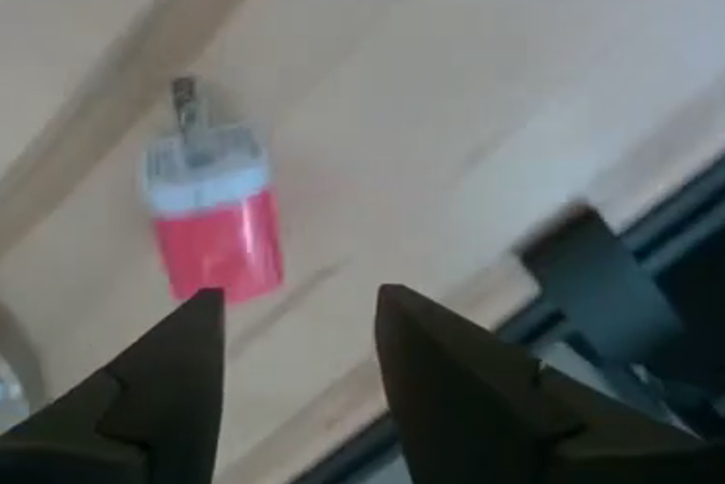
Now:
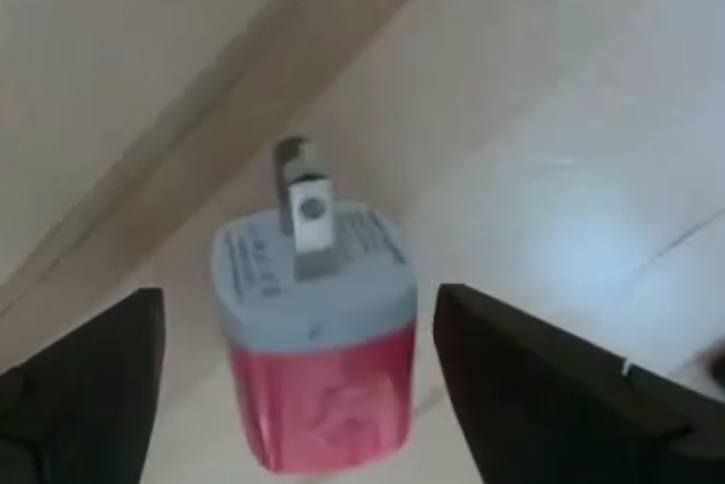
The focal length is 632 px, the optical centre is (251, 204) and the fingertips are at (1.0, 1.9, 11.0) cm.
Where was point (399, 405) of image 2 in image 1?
[267, 250]
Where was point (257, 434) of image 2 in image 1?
[171, 277]
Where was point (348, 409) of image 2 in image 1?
[229, 254]
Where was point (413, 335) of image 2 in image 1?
[268, 199]
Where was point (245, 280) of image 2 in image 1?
[156, 173]
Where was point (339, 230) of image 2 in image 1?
[219, 137]
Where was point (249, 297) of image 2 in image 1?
[157, 182]
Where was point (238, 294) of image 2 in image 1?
[149, 181]
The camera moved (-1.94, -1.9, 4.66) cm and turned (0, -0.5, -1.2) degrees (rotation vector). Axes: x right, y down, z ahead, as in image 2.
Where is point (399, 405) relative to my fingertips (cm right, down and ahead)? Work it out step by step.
Same point in image 1: (267, 250)
Lens distortion: small
With the camera's turn undone = (267, 250) rotated by (0, 0.5, 1.2) degrees = (272, 250)
Parallax in y = 250 - 405 = -155 px
Pixels from centre = 250 - 204 = 46 px
Depth = (focal length × move down - pixels from centre × move ahead) / parallax = (632 × (-1.9) - 46 × 4.66) / (-155) = (-1200.8 - 214.36) / (-155) = -1415.16 / (-155) = 9.1 cm
Right of the camera = (x - centre x) × depth / focal length = (399 - 251) × 9.1 / 632 = 2.1 cm
Down from the camera = (y - centre y) × depth / focal length = (405 - 204) × 9.1 / 632 = 2.9 cm
From the fingertips = (right, down, depth) - fingertips = (2.1, 2.9, 9.1) - (1.0, 1.9, 11.0) = (1.1, 1.0, -1.9) cm
Is that point where the fingertips would close? yes
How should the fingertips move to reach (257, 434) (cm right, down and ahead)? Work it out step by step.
Same point in image 1: (171, 277)
Lens distortion: small
With the camera's turn undone = (171, 277) rotated by (0, 0.5, 1.2) degrees = (175, 275)
Parallax in y = 275 - 434 = -159 px
Pixels from centre = 275 - 204 = 71 px
Depth = (focal length × move down - pixels from centre × move ahead) / parallax = (632 × (-1.9) - 71 × 4.66) / (-159) = (-1200.8 - 330.86) / (-159) = -1531.66 / (-159) = 9.6 cm
Right of the camera = (x - centre x) × depth / focal length = (257 - 251) × 9.6 / 632 = 0.1 cm
Down from the camera = (y - centre y) × depth / focal length = (434 - 204) × 9.6 / 632 = 3.5 cm
From the fingertips = (right, down, depth) - fingertips = (0.1, 3.5, 9.6) - (1.0, 1.9, 11.0) = (-0.9, 1.6, -1.4) cm
Is that point where the fingertips would close? maybe
